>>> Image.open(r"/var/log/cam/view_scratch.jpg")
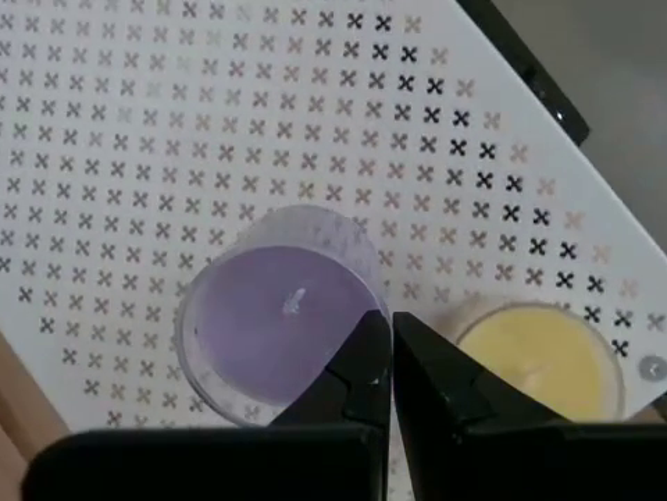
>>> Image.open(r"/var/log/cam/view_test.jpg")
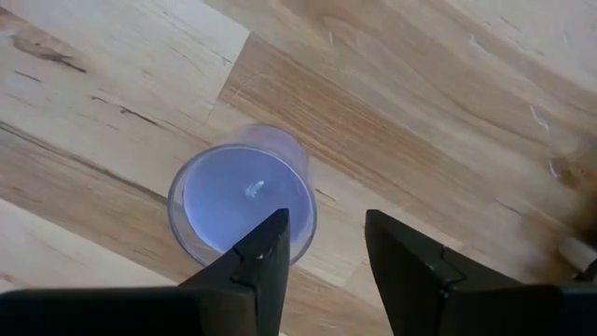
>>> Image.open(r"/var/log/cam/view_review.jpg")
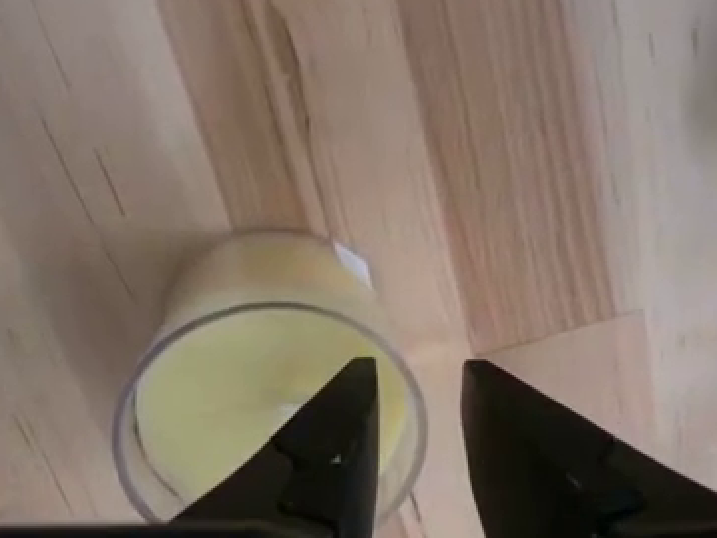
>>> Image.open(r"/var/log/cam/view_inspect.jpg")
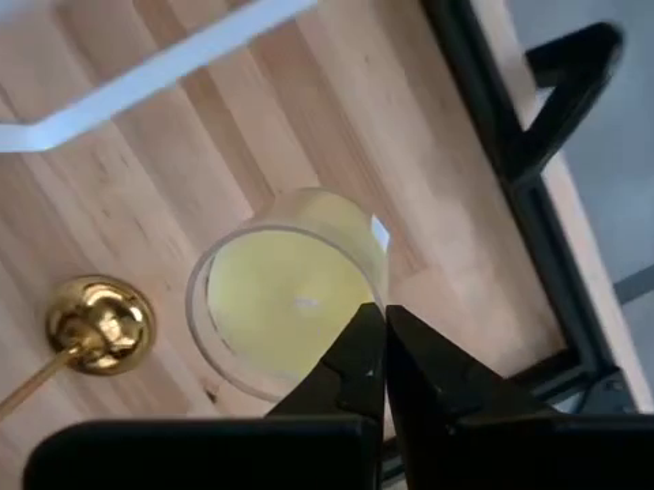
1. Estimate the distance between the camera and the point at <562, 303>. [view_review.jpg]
About 154 mm
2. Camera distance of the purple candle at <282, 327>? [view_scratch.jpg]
About 112 mm
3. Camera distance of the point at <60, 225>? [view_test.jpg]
About 157 mm
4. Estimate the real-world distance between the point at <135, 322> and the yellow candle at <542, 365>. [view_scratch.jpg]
About 150 mm
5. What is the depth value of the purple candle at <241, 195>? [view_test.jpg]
About 119 mm
